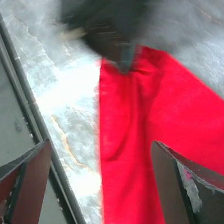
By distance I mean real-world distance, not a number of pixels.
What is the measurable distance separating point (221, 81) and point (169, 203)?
170 millimetres

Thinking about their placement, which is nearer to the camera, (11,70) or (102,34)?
(102,34)

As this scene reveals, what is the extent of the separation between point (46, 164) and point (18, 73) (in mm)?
182

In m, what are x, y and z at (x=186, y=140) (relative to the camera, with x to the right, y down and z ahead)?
(0.082, 0.031, 0.243)

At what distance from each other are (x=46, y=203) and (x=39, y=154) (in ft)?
0.604

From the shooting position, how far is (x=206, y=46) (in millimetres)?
236

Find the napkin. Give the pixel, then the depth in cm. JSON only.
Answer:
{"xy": [149, 132], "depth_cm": 24.9}

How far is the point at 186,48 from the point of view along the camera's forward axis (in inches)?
9.46

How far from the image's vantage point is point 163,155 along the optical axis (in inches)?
4.87

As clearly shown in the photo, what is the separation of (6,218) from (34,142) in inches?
8.09

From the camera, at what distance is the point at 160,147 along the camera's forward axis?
5.12 inches

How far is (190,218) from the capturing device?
8.6 cm

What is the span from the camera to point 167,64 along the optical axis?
0.244 meters

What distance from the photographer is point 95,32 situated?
17.3cm

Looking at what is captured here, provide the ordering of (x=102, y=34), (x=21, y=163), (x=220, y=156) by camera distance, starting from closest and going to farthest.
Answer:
(x=21, y=163) → (x=102, y=34) → (x=220, y=156)

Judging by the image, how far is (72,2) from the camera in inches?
5.80

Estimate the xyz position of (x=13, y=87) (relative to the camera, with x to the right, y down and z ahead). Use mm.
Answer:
(-128, -31, 280)

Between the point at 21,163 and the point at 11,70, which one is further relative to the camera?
the point at 11,70
